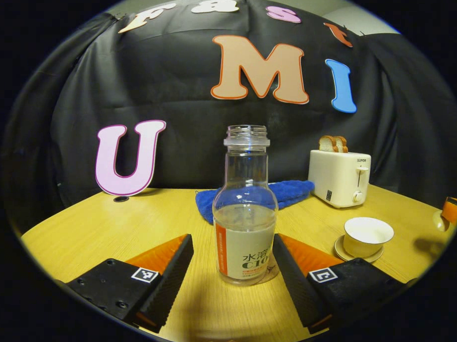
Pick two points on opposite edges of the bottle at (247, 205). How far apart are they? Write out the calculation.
Real span ≈ 5.4 cm
Edges: (212, 205), (277, 205)
Span in the image = 277 - 212 = 65 px
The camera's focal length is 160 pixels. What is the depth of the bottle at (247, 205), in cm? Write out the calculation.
Depth = focal length · real span / span in the image = 160 · 5.4 / 65 = 13.3 cm
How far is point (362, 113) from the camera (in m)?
0.489
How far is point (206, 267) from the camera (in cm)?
16.8
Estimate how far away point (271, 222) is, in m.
0.125
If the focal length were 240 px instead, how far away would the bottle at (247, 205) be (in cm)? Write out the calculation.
Depth = focal length · real span / span in the image = 240 · 5.4 / 65 = 19.9 cm
